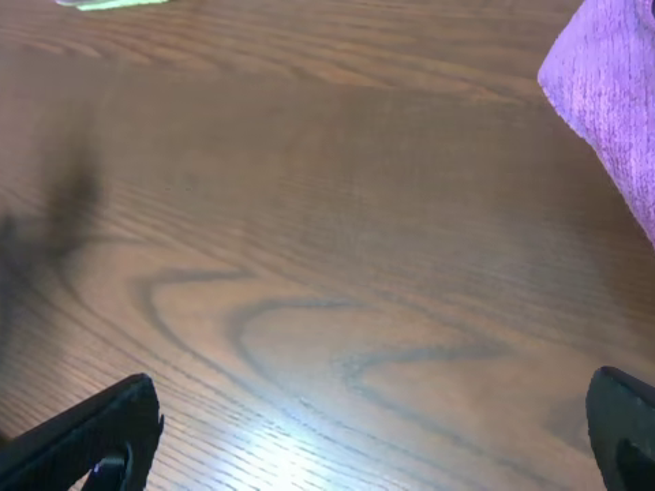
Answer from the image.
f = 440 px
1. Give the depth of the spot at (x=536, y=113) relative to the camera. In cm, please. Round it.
31 cm
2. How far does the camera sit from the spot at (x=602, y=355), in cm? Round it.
25 cm
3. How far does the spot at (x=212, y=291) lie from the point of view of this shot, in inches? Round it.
14 in
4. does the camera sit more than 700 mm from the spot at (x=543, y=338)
no
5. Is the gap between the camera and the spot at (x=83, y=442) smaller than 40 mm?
no
